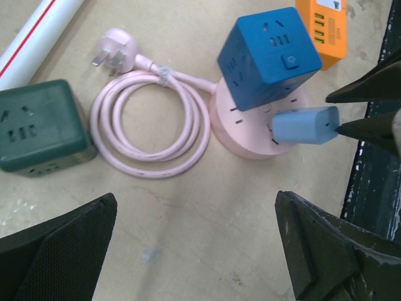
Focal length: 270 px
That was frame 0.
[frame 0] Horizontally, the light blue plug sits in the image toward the right.
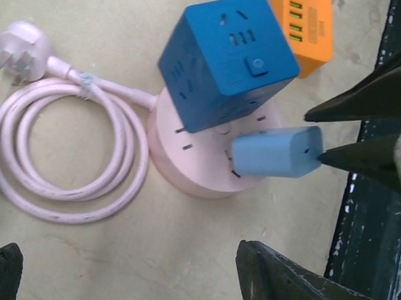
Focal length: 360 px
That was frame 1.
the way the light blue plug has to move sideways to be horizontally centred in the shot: left.
